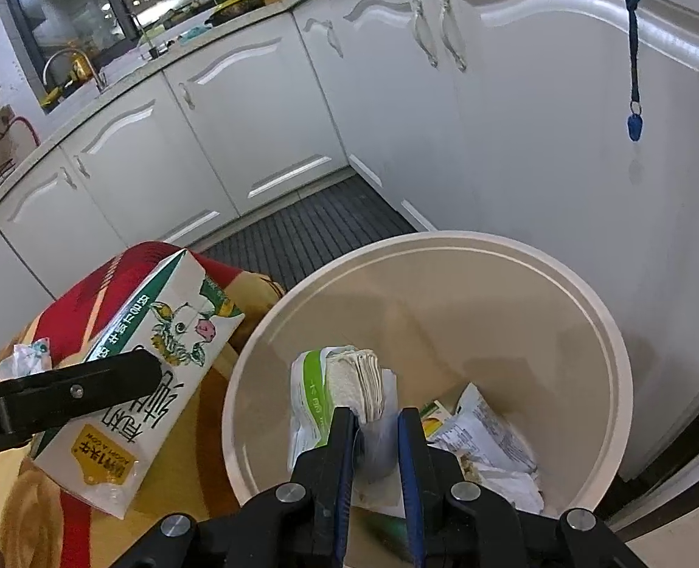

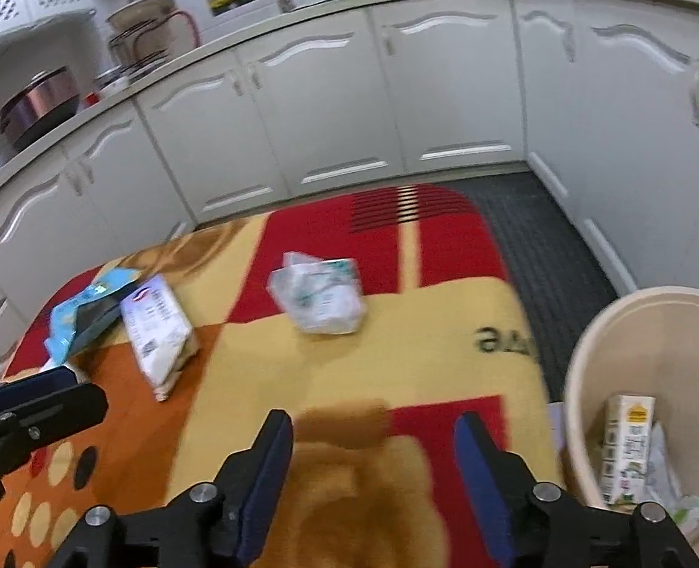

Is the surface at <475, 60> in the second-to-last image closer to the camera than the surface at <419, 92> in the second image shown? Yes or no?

Yes

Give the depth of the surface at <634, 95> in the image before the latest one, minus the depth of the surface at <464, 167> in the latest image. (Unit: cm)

-116.5

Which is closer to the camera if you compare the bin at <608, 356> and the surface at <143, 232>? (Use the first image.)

bin at <608, 356>

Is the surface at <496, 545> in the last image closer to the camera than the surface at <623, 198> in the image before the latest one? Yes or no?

Yes

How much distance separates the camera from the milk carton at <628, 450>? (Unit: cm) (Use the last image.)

27.7

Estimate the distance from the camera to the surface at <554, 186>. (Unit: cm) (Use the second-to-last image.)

35.1

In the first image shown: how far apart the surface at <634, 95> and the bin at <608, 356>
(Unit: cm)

16.8

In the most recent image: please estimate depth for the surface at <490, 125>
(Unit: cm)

120.1

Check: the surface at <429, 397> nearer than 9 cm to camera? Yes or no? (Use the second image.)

No

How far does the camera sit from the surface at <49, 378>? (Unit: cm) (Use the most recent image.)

15.4

